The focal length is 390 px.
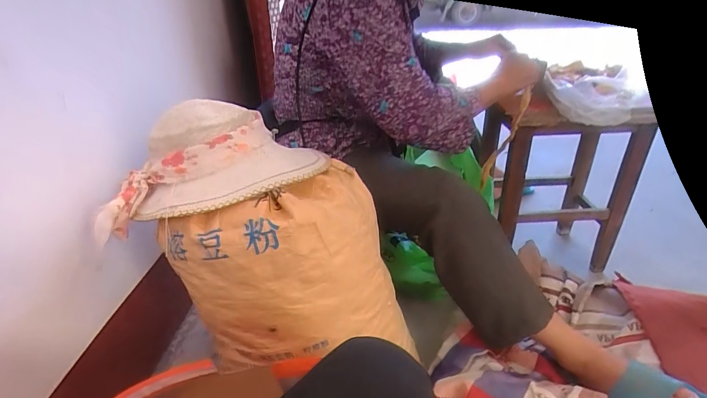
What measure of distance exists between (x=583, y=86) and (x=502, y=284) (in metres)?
0.45

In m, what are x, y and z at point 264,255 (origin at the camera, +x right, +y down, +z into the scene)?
(-0.113, 0.071, 0.497)

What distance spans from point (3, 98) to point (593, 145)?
117.7 cm

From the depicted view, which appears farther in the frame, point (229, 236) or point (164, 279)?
point (164, 279)

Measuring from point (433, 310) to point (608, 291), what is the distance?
1.228 ft

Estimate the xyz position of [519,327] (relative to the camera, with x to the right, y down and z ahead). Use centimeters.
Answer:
(28.7, 22.2, 67.8)

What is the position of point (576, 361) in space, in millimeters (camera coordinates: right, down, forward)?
(399, 290, 700)

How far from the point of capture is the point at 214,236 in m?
0.50

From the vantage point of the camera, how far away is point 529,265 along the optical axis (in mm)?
886

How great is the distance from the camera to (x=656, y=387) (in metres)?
0.61

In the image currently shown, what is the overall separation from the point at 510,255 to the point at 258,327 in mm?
395

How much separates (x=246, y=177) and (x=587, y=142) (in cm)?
90.4

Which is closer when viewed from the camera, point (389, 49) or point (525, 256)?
point (389, 49)

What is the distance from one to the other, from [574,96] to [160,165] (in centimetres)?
77.3

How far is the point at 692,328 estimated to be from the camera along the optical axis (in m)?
0.67

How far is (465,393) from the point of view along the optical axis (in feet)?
2.11

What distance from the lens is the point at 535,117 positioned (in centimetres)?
82.6

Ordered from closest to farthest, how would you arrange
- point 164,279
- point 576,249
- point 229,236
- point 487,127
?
point 229,236 → point 164,279 → point 487,127 → point 576,249

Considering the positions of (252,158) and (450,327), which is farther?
(450,327)

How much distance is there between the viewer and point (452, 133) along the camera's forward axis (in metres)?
0.71

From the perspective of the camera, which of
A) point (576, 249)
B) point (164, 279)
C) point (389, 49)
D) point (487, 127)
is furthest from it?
point (576, 249)

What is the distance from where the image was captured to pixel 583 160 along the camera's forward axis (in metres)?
1.05

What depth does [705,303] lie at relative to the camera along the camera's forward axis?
0.68 meters
